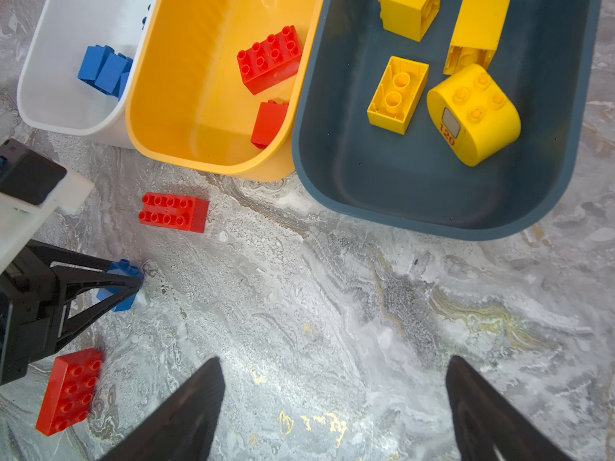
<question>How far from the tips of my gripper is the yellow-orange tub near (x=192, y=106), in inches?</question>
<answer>11.4 in.</answer>
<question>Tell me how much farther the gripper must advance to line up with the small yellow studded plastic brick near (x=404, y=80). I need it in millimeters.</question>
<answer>176 mm.</answer>
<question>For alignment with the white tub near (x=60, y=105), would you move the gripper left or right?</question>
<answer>Left.</answer>
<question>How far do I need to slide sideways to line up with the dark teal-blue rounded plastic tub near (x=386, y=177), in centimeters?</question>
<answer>Right by 4.8 cm.</answer>
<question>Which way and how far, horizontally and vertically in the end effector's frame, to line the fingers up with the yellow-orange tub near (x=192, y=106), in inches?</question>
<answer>Left by 5.8 in; up by 2.6 in.</answer>
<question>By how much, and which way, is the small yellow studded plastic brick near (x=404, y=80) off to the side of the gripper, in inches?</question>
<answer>Right by 2.4 in.</answer>
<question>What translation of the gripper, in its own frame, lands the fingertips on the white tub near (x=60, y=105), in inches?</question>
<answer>Left by 12.2 in; up by 2.6 in; forward by 10.5 in.</answer>
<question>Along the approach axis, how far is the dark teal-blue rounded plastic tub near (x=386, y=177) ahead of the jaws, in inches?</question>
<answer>6.0 in.</answer>
